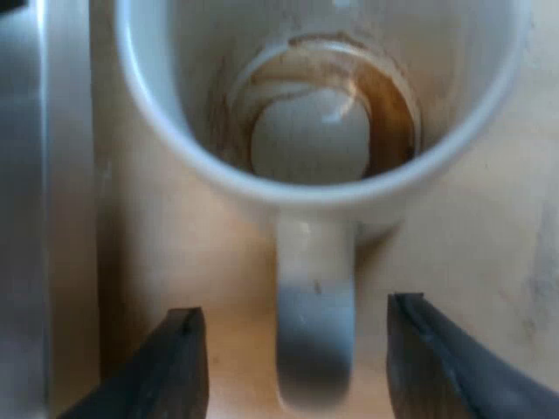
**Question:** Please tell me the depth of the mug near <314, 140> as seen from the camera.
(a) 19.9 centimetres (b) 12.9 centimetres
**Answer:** (a)

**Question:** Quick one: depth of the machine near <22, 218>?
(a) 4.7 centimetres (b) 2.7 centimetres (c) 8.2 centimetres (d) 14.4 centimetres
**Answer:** (d)

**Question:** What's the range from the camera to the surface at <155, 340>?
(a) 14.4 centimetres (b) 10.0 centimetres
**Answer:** (b)

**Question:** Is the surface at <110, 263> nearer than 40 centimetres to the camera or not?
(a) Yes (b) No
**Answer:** (a)

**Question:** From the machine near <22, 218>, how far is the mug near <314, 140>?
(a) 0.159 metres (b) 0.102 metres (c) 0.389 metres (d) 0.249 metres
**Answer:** (b)

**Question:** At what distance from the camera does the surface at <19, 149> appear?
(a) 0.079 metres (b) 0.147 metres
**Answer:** (b)

